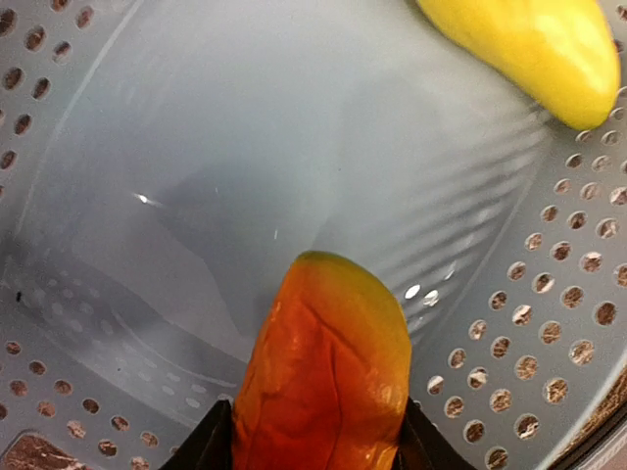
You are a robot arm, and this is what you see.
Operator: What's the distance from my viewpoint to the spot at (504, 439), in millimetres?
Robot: 83 mm
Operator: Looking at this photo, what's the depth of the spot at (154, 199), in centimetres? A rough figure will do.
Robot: 12 cm
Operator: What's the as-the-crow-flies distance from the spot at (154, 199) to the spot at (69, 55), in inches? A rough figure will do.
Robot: 3 in
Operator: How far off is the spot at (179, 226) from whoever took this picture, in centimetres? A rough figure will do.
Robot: 12 cm
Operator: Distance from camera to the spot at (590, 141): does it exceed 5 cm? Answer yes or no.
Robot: yes
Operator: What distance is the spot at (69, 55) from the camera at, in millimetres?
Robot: 93 mm
